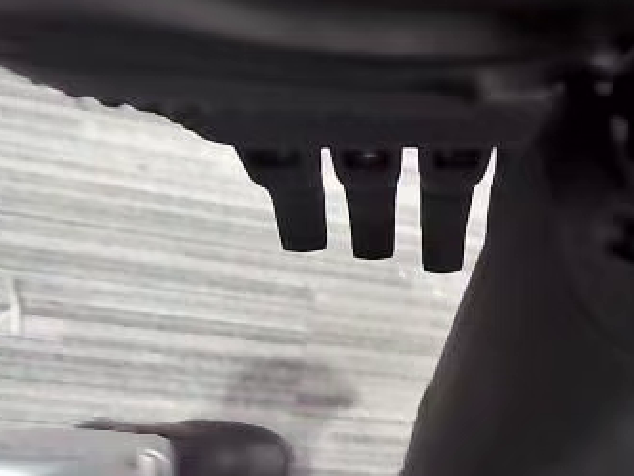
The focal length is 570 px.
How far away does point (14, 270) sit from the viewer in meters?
0.644

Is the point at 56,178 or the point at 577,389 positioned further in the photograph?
the point at 56,178

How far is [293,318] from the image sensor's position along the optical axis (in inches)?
24.96

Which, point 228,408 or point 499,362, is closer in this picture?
point 499,362

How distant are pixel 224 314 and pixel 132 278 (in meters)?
0.099

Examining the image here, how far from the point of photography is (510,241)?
5.8 centimetres

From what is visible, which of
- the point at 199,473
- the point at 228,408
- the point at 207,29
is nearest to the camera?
the point at 207,29

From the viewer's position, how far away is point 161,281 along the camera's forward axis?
2.109ft

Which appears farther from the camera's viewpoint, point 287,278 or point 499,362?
point 287,278

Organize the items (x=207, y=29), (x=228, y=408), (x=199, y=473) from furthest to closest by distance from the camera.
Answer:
(x=228, y=408), (x=199, y=473), (x=207, y=29)

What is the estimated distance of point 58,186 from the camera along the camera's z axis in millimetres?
672

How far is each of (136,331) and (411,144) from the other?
1.972 feet

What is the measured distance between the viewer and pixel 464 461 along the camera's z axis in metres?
0.065

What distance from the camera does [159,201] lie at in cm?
67.0

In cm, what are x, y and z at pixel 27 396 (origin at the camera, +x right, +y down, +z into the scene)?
(-26.9, 15.3, 60.7)

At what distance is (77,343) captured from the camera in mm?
622

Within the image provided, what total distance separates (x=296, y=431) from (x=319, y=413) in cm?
2.8

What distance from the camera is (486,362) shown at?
6.2cm

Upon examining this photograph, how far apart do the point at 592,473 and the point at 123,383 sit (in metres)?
0.608

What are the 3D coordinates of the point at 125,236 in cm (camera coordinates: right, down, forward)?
(-19.5, 0.0, 65.7)

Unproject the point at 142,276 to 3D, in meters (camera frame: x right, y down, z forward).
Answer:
(-0.176, 0.041, 0.644)

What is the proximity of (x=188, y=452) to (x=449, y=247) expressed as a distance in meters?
0.395

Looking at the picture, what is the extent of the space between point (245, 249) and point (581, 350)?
611mm
